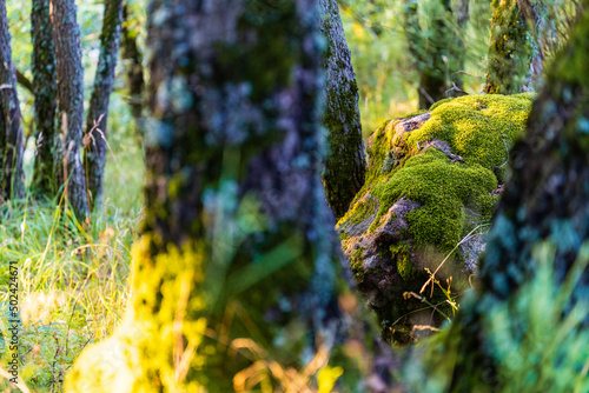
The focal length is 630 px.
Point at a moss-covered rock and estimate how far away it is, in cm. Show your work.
Position in the image: (429, 202)
Edge pixels: (375, 308), (490, 94)
Size in pixels = √((490 - 375)² + (308 - 94)²) = 243 px
True size ≈ 95.0 cm
Depth = focal length × true size / size in pixels = 630 × 95.0 / 243 = 246.3 cm
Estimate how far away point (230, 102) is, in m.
1.419
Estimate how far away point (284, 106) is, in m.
1.435
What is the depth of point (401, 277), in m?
2.325
